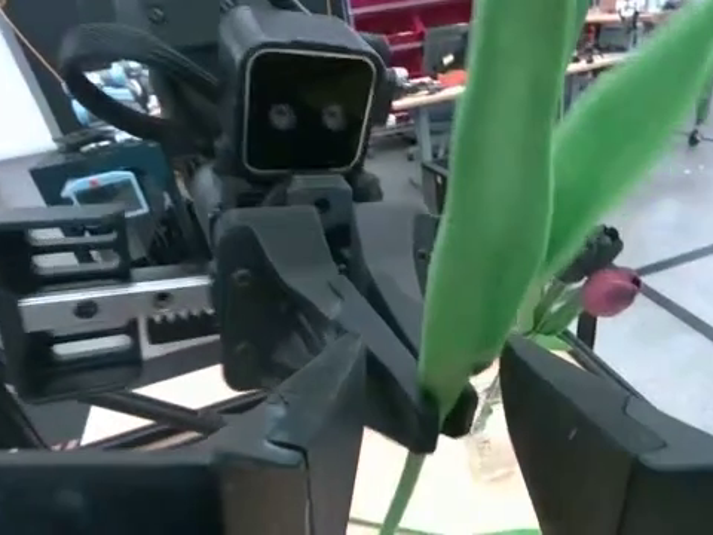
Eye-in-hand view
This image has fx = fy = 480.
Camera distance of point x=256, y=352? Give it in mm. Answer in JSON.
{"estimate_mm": 151}

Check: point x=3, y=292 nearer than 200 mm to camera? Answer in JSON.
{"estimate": true}

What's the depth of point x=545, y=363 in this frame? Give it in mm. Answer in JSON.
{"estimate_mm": 87}

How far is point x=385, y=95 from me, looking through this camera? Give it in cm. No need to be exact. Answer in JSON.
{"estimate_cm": 17}

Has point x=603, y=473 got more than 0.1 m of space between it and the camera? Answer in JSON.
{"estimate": false}

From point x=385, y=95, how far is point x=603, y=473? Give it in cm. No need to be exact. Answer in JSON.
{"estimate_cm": 14}

